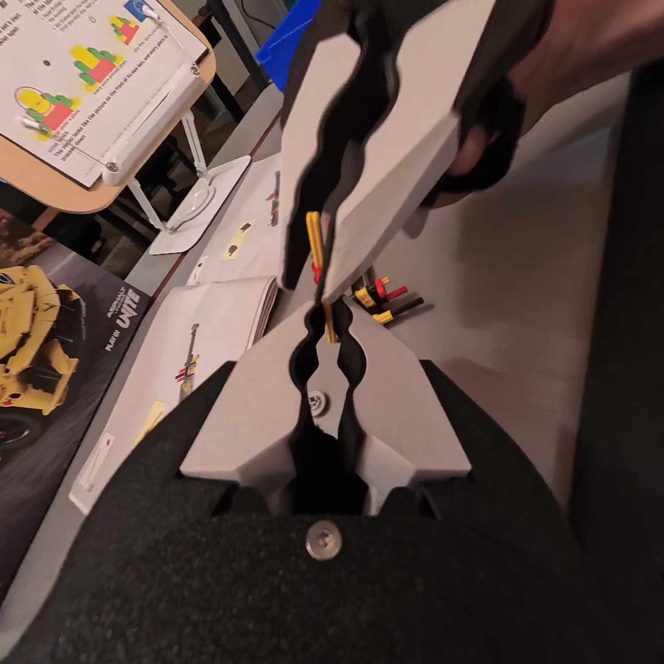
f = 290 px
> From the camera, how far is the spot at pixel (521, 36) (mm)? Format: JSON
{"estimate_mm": 84}
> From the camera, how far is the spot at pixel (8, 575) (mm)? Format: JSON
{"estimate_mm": 280}
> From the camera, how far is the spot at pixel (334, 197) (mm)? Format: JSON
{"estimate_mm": 127}
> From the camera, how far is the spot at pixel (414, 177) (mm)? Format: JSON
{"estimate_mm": 89}
